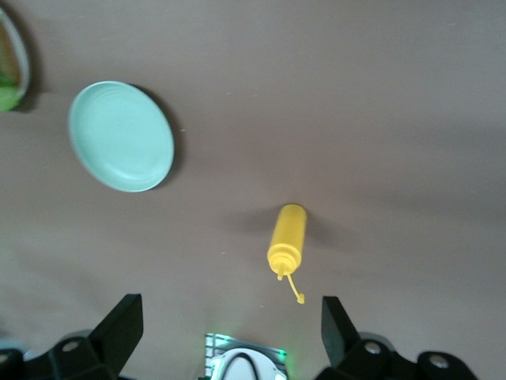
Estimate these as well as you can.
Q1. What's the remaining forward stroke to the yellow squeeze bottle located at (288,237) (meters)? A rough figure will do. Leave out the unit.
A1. 0.27

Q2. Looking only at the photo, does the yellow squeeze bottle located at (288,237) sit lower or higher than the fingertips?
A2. higher

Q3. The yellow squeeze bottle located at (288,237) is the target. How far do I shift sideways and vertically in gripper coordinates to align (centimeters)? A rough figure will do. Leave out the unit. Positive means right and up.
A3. 6, -4

